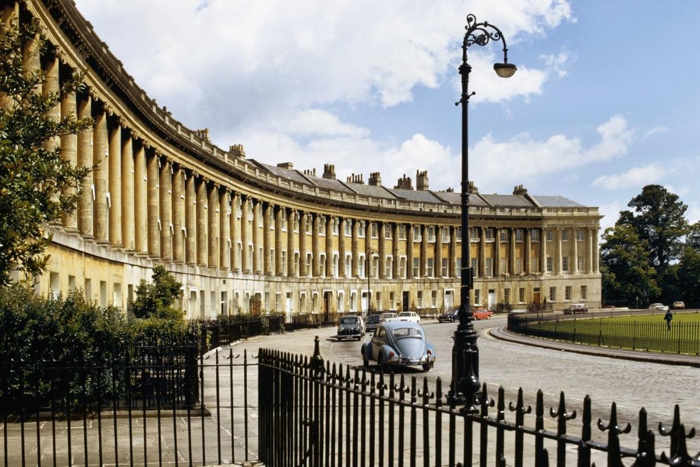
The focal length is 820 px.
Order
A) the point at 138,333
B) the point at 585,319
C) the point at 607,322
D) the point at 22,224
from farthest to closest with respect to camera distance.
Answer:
the point at 585,319
the point at 607,322
the point at 138,333
the point at 22,224

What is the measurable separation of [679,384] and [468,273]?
7.91 meters

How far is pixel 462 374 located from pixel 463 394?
12802 mm

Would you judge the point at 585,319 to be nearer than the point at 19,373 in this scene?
No

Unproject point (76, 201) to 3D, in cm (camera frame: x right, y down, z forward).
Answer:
(-462, -54, 1379)

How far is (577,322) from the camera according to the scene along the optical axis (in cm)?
6444

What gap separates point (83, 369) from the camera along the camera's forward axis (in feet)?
34.8

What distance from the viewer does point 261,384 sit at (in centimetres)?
996

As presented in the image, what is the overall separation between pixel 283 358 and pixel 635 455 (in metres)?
5.71

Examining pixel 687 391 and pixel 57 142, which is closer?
pixel 687 391

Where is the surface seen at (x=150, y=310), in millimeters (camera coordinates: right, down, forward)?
(-9143, 3520, 37406)

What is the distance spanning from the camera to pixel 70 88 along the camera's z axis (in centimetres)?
1284

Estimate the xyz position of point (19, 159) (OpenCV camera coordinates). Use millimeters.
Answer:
(-4594, -1022, 11359)

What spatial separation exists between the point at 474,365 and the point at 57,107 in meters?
21.5

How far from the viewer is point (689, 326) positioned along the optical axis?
55156 mm

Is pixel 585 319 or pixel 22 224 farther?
pixel 585 319

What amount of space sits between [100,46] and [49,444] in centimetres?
2994

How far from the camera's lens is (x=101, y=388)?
15430mm

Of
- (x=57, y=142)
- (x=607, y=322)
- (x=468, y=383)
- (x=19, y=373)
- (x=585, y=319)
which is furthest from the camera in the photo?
(x=585, y=319)

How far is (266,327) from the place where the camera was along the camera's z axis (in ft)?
188

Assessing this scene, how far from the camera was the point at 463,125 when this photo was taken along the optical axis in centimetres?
1953

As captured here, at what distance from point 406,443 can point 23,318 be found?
7.65 meters

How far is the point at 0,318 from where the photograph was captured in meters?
14.9
